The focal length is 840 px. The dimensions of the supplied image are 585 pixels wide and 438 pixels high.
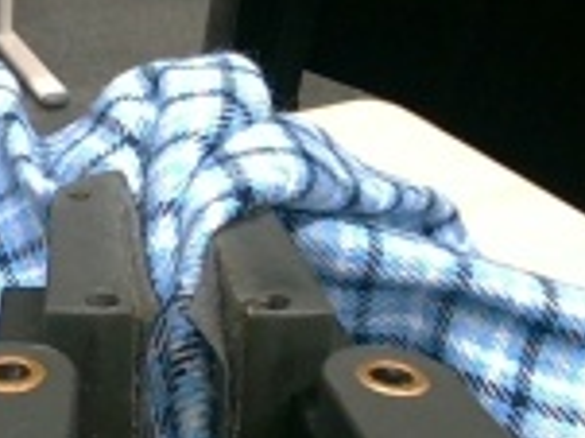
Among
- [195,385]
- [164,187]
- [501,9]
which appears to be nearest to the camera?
[195,385]

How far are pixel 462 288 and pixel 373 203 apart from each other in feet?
0.065

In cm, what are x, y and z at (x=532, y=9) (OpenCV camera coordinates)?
(30.6, -27.9, 122.3)

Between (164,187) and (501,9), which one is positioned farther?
(501,9)

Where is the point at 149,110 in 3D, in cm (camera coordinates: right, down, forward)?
(-2.3, -1.7, 13.4)

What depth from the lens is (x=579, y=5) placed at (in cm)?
117.0

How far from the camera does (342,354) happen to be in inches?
3.08

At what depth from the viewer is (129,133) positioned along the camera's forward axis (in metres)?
0.131

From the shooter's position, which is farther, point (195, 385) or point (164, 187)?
point (164, 187)

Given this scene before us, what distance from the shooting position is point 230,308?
0.085 meters

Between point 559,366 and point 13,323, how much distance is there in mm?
64

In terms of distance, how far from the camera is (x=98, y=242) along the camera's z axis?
3.65 inches

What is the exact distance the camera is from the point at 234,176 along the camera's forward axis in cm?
10.6

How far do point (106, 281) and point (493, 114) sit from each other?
4.182 feet

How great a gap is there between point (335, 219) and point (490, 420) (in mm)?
51

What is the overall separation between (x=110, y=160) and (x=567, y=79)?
114.9 centimetres

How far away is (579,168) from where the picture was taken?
1.218 meters

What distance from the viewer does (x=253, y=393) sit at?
3.21 inches

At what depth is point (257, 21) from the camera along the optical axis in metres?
1.441

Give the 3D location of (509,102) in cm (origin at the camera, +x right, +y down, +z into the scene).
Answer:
(29.0, -16.4, 128.6)

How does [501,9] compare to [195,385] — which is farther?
[501,9]

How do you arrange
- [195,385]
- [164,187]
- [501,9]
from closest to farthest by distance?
[195,385] → [164,187] → [501,9]
